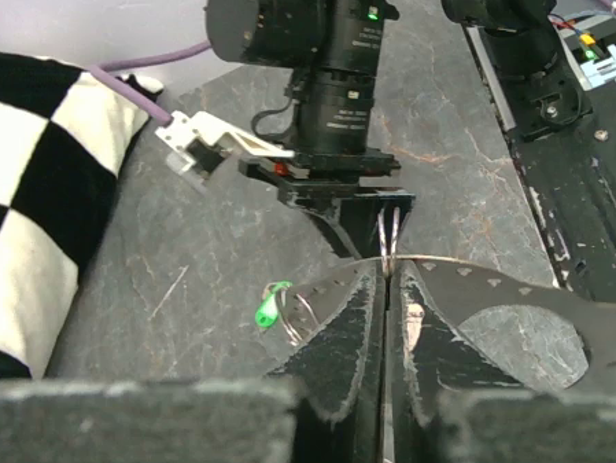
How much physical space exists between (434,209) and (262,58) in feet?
0.82

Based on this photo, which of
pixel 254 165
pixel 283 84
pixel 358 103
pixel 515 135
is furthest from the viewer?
pixel 283 84

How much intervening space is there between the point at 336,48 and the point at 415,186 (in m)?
0.23

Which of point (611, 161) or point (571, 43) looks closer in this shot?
point (611, 161)

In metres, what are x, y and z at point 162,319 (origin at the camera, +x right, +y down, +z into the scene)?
(-0.148, 0.090, 0.651)

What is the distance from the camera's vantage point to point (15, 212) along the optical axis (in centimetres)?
66.6

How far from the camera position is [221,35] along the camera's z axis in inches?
14.26

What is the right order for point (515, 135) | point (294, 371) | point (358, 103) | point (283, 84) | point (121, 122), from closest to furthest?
point (294, 371), point (358, 103), point (515, 135), point (283, 84), point (121, 122)

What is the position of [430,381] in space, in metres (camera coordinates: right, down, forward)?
(0.016, 0.019, 0.076)

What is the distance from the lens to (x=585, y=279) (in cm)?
42.9

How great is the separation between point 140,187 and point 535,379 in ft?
1.92

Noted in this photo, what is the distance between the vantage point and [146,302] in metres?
0.68

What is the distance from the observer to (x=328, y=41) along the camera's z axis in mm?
379

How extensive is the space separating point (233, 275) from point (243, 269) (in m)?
0.01

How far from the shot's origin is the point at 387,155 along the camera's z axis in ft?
1.38

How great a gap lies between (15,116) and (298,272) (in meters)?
0.40

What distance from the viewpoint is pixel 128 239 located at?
2.524 feet

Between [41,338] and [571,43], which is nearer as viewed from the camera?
[571,43]

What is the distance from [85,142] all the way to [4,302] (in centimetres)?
25.8

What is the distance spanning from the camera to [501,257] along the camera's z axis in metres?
0.48

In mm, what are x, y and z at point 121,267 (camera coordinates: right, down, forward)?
(-216, 41, 742)

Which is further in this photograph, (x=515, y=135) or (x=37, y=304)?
(x=37, y=304)

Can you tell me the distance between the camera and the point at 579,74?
0.54 meters
